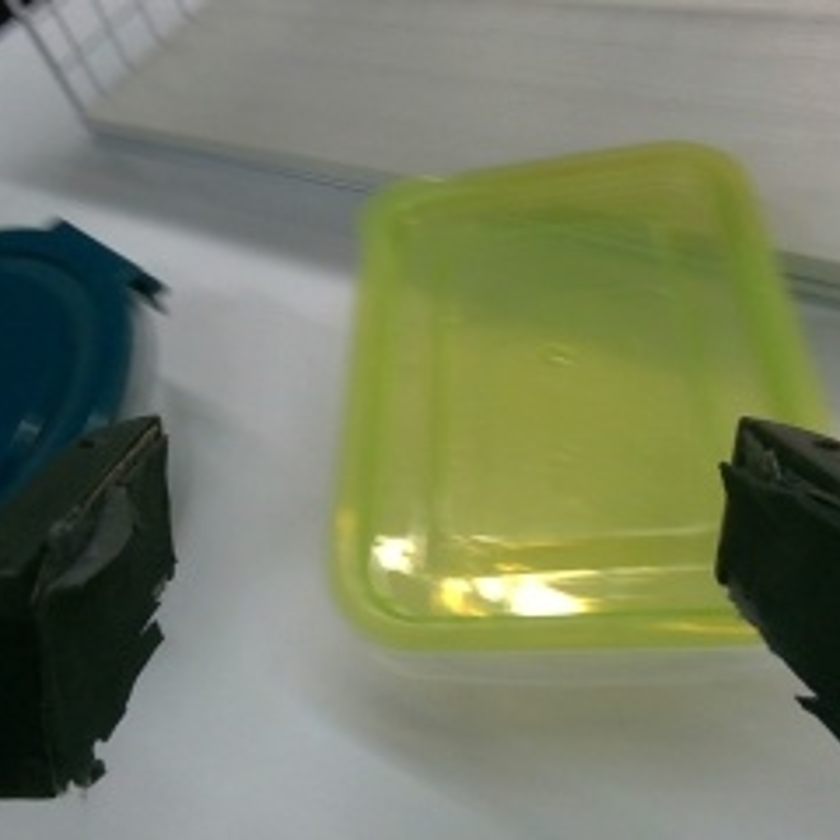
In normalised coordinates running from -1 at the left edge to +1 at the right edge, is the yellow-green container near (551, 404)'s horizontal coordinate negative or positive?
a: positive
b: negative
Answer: a
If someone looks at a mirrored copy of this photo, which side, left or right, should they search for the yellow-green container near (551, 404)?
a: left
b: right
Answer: a
